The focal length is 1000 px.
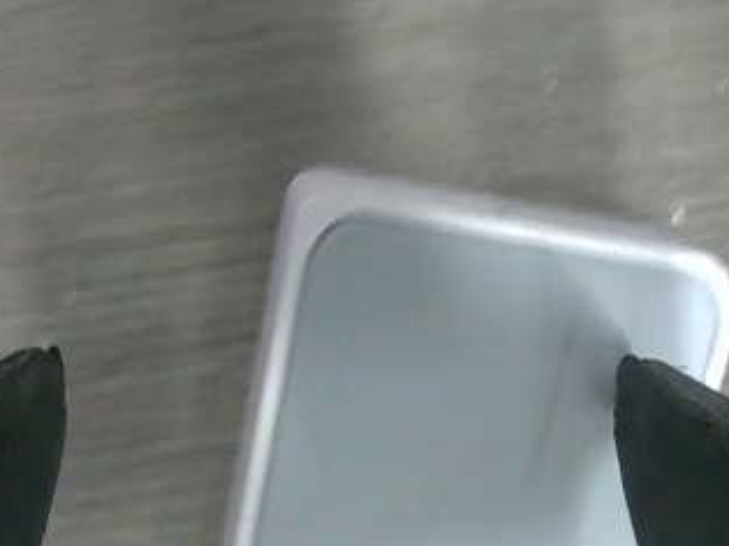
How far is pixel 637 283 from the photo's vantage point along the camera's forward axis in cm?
15.0

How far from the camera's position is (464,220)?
0.145 metres

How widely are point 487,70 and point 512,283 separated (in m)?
0.036

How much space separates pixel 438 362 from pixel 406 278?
14mm

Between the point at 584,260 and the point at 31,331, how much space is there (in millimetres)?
88

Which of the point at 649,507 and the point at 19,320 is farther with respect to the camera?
the point at 19,320

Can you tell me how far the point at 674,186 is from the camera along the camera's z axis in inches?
6.63

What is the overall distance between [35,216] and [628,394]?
0.094 m

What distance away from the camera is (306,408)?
0.147 m

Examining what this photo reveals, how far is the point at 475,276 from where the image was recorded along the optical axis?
14.5 cm

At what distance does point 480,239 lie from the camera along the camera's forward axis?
14.4 centimetres

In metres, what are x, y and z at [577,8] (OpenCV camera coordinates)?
(0.034, -0.042, 0.159)

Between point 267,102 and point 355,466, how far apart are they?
0.189ft

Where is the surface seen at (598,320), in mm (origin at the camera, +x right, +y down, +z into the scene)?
(35, 7, 150)

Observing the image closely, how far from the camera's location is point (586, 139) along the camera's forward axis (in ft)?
0.539

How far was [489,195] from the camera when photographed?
164 millimetres

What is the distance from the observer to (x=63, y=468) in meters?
0.168

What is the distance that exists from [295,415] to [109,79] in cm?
5.8

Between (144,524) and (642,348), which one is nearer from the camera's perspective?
(642,348)

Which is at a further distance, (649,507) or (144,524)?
(144,524)

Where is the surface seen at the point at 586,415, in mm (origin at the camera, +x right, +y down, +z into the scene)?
(34, 22, 154)
